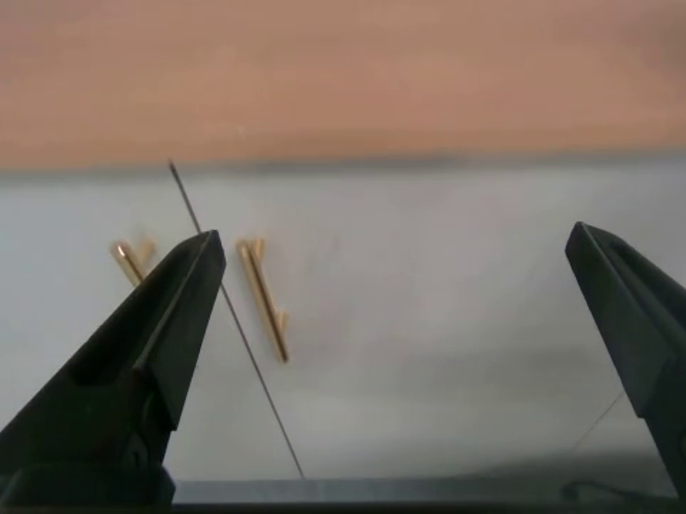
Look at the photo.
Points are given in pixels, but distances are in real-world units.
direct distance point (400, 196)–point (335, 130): 64 millimeters
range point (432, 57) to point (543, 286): 196 millimeters
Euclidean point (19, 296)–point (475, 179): 354 millimeters
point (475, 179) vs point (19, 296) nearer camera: Point (475, 179)
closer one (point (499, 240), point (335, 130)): Point (335, 130)
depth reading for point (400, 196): 279 millimeters
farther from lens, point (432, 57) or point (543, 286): Point (543, 286)
